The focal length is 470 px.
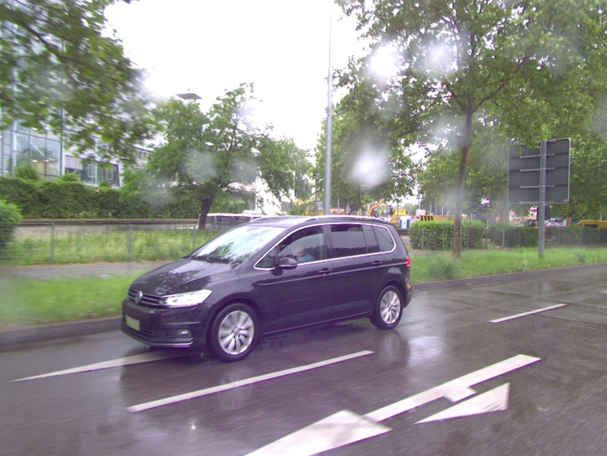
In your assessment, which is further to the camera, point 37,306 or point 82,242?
point 82,242

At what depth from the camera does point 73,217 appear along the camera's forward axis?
2580cm

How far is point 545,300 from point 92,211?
81.0ft

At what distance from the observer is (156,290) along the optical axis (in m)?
5.39

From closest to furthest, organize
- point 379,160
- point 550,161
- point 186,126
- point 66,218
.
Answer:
1. point 550,161
2. point 66,218
3. point 186,126
4. point 379,160

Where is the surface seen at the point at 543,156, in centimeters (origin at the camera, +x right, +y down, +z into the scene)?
(1059, -302, 2107)

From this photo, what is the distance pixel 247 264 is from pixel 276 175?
68.6ft

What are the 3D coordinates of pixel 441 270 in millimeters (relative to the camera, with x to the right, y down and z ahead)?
(3663, 1076, 12607)

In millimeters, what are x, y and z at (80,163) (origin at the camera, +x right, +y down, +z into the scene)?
(-5134, -1432, 10637)

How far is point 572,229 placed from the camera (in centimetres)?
4265

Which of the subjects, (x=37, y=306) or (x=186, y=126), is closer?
(x=37, y=306)

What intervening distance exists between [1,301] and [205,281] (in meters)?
3.92

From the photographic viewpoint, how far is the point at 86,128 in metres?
10.9

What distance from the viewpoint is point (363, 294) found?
21.8ft

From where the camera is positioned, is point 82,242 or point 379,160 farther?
point 379,160

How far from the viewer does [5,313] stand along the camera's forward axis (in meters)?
6.37

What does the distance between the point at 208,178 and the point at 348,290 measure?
19.0 metres

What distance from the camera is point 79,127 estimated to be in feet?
35.9

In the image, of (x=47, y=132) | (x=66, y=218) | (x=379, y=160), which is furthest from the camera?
(x=379, y=160)

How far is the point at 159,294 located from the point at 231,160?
20.7 metres

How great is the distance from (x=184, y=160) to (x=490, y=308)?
19.4 metres

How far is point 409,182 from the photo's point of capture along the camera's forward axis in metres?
41.0

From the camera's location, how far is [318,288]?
603 cm
